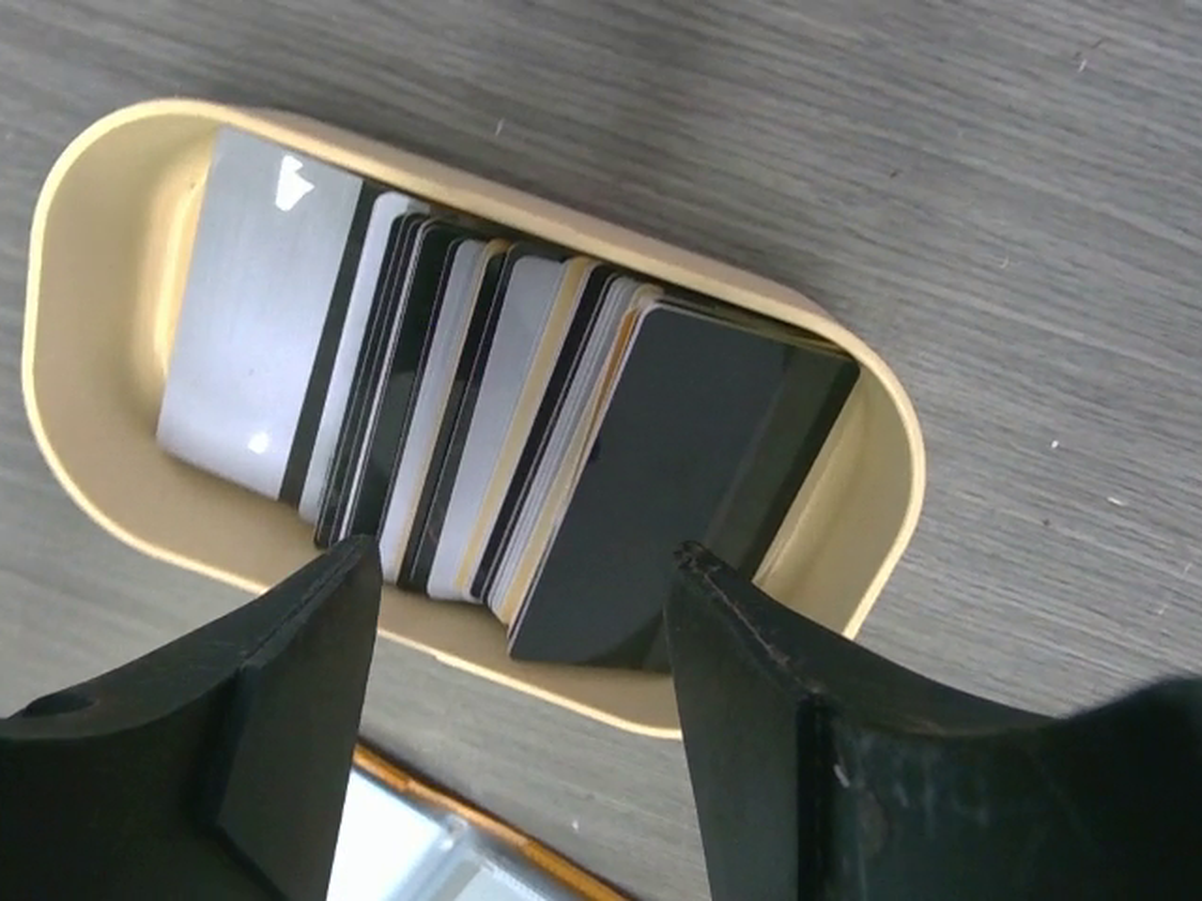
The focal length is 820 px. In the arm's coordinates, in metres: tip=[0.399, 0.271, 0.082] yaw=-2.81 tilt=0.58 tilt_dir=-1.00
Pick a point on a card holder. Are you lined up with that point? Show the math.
Card holder: pixel (124, 186)
Going straight down, the gripper lands at: (541, 498)
Offset right in the picture ≈ -0.095 m
Offset up in the picture ≈ 0.066 m
Picture right, in the arm's axes = (cos(yaw), sin(yaw)) = (cos(-2.81), sin(-2.81)) = (-0.946, -0.326)
Picture up, in the arm's axes = (-sin(yaw), cos(yaw)) = (0.326, -0.946)
Move = offset right * picture right + offset up * picture up = -0.095 * (-0.946, -0.326) + 0.066 * (0.326, -0.946) = (0.111, -0.031) m
Target = tip + move = (0.399, 0.271) + (0.111, -0.031) = (0.510, 0.240) m
Length of the move = sqrt(0.111^2 + (-0.031)^2) = 0.115 m
Lined up (within 0.02 m)? 0.115 >= 0.02, so no
